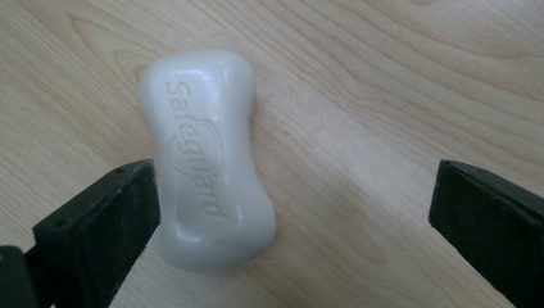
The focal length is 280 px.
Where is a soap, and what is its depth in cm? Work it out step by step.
Position in the image: (207, 173)
Edges: (196, 50), (219, 267)
Span in the image = √((219 - 196)² + (267 - 50)²) = 218 px
Real span ≈ 8.9 cm
Distance from the camera = focal length × real span / span in the image = 280 × 8.9 / 218 = 11.4 cm
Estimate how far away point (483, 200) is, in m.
0.071
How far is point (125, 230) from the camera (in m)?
0.071
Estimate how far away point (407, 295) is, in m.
0.128
